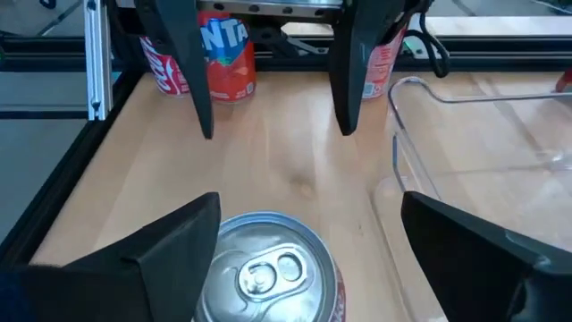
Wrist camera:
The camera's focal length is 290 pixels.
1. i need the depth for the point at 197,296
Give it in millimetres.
86
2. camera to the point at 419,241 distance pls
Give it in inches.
3.8
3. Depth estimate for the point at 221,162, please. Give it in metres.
0.301
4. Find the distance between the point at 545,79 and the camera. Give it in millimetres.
405
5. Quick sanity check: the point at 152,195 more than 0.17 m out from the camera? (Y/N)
Y.
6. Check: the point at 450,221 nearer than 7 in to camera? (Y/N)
Y.
